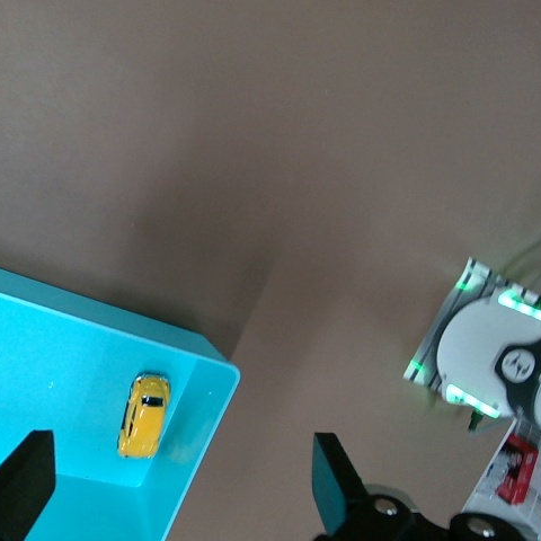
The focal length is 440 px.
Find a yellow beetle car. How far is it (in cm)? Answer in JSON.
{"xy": [145, 410], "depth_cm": 49.9}
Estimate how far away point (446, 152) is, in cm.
56.1
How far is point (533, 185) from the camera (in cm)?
61.4
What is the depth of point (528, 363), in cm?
51.5
